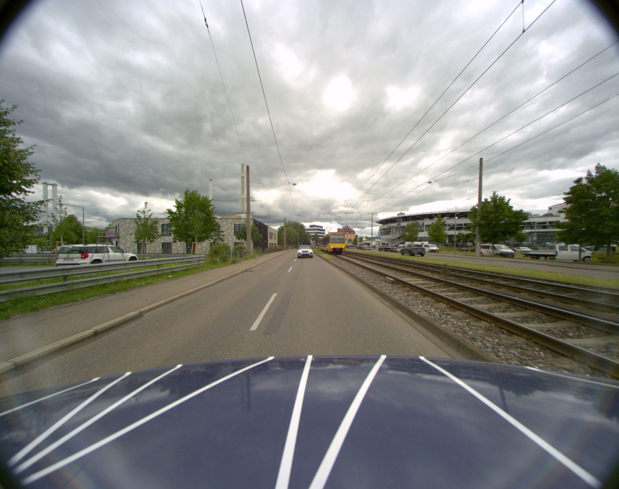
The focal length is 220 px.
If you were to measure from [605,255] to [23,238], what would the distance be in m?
33.1

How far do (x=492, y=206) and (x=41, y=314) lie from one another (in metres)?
36.9

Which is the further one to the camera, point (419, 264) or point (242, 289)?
point (419, 264)

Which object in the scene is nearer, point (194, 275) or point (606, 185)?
point (194, 275)

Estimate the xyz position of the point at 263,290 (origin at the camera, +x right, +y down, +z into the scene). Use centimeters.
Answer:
(-182, 166, 829)

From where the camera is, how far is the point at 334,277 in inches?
436

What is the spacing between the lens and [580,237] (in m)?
17.4

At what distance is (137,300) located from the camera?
665cm

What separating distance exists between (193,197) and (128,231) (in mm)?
31075

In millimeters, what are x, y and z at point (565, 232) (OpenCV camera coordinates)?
(20921, -1154, 17877)

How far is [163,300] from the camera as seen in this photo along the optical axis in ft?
22.0

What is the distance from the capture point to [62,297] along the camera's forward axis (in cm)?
636

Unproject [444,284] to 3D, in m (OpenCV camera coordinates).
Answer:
(5.45, 1.53, 8.87)

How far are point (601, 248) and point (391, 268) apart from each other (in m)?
20.7

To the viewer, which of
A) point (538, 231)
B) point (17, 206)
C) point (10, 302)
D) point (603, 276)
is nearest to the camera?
point (10, 302)

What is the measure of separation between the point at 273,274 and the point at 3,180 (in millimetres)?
9735

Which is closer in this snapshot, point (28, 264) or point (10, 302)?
point (10, 302)

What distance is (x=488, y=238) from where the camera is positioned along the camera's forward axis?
27.9m

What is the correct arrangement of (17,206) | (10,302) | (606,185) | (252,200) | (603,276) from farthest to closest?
1. (252,200)
2. (606,185)
3. (603,276)
4. (17,206)
5. (10,302)

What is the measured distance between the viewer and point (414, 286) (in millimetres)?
8692

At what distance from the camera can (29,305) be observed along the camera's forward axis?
5507 millimetres

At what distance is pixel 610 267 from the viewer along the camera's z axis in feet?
51.2

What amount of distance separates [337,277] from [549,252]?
92.5 feet
